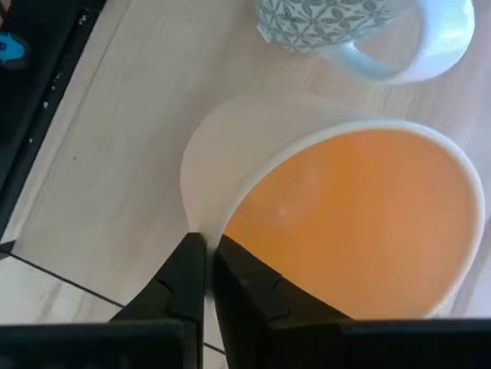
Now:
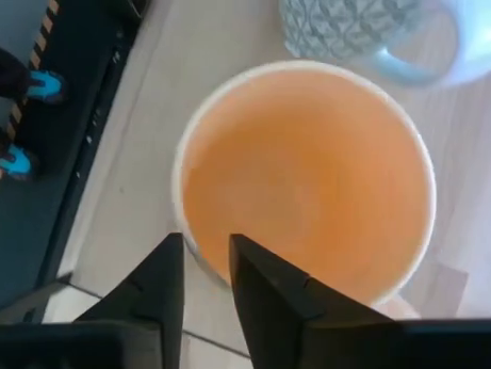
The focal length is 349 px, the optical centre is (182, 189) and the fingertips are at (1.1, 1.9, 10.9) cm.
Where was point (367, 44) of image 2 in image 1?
[337, 33]
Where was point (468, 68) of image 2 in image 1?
[426, 66]
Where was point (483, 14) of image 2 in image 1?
[447, 11]
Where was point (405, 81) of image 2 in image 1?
[366, 74]
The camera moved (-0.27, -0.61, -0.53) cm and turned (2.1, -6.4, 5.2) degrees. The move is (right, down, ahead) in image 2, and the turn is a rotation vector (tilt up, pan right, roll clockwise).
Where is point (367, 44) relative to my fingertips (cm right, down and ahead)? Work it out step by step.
Match in image 1: (337, 33)
Lens distortion: small
With the camera's turn undone = (337, 33) rotated by (-2.1, 6.4, -5.2) degrees = (368, 24)
Parallax in y = 24 − 44 = -20 px
Pixels from centre = 24 − 189 = -165 px
Depth = (focal length × move down − pixels from centre × move ahead) ÷ parallax = (349 × (-0.61) − (-165) × (-0.53)) ÷ (-20) = (-212.89 − 87.45) ÷ (-20) = -300.34 ÷ (-20) = 15.0 cm
Right of the camera ≈ 8.1 cm
Down from the camera ≈ -6.3 cm
From the fingertips = (right, down, depth) − fingertips = (8.1, -6.3, 15.0) − (1.1, 1.9, 10.9) = (7.0, -8.2, 4.1) cm
If I closed now, would that point be between the fingertips? no
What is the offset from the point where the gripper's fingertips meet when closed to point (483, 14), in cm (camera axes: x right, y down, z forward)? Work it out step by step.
Match in image 1: (447, 11)
Lens distortion: small
With the camera's turn undone = (447, 11) rotated by (-2.1, 6.4, -5.2) degrees = (489, -16)
Parallax in y = -16 − 14 = -30 px
Pixels from centre = -16 − 189 = -205 px
Depth = (focal length × move down − pixels from centre × move ahead) ÷ parallax = (349 × (-0.61) − (-205) × (-0.53)) ÷ (-30) = (-212.89 − 108.65) ÷ (-30) = -321.54 ÷ (-30) = 10.7 cm
Right of the camera ≈ 9.4 cm
Down from the camera ≈ -5.4 cm
From the fingertips = (right, down, depth) − fingertips = (9.4, -5.4, 10.7) − (1.1, 1.9, 10.9) = (8.3, -7.3, -0.2) cm
If I closed now, would that point be between the fingertips? no
